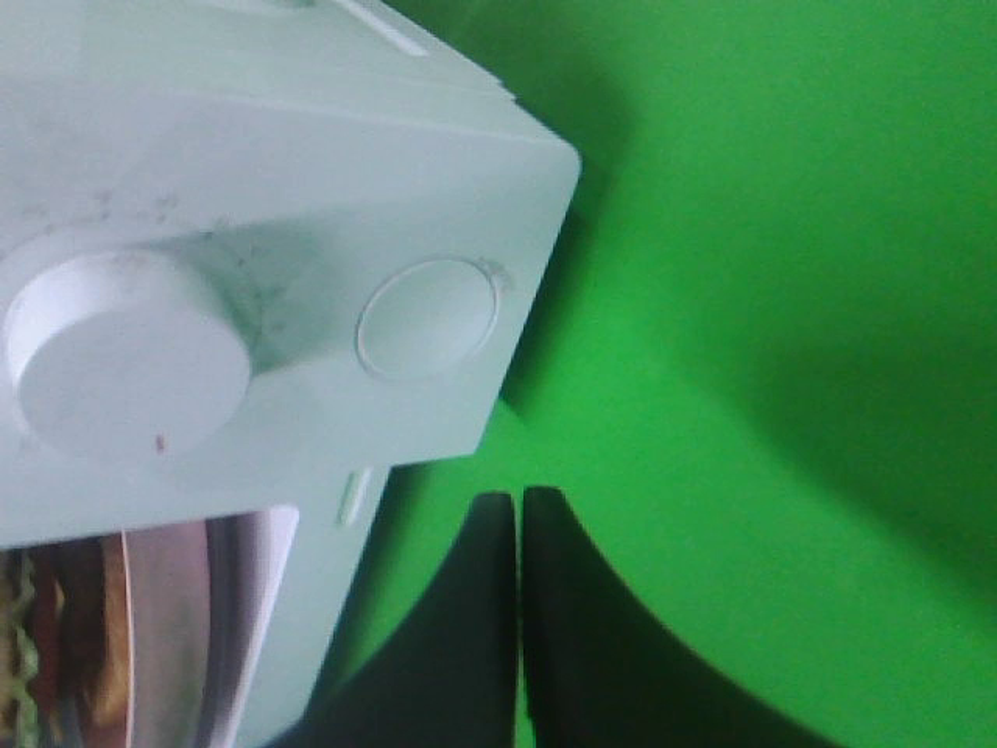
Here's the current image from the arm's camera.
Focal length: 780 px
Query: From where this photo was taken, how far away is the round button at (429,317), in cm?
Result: 16.9 centimetres.
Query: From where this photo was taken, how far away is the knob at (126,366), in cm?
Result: 12.5 centimetres.
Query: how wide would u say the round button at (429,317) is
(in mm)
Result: 33 millimetres.
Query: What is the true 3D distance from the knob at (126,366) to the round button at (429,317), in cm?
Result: 6.3 centimetres.
